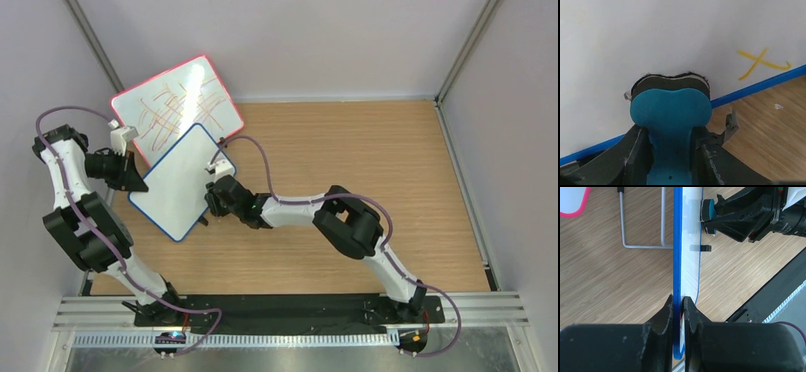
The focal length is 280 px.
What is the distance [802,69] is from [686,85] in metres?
0.071

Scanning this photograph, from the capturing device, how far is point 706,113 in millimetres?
123

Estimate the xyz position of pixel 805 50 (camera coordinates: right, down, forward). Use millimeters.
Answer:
(64, -22, 150)

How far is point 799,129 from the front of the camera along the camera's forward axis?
16.2 centimetres

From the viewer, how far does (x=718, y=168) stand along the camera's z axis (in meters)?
0.088

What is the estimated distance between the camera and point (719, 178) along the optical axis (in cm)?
7.8

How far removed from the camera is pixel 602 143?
17.1 centimetres

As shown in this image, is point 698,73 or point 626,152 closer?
point 626,152

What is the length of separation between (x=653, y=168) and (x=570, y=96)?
2.68 inches

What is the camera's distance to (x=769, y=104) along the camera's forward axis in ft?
0.549

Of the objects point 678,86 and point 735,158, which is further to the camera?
point 678,86

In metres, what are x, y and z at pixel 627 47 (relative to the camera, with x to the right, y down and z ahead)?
(-0.029, -0.024, 0.147)

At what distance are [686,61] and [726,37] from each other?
24 millimetres

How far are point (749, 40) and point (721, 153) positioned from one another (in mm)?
69

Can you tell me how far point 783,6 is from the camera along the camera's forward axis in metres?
0.140

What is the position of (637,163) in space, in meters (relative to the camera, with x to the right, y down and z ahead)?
(-0.016, 0.024, 0.096)

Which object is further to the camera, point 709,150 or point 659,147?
point 659,147

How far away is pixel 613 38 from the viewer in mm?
146

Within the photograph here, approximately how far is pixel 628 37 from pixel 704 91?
51 mm

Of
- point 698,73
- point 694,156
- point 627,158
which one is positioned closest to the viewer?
point 627,158

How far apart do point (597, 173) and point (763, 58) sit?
107mm

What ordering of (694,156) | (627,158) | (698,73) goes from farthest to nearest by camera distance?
(698,73)
(694,156)
(627,158)

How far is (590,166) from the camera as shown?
0.087m
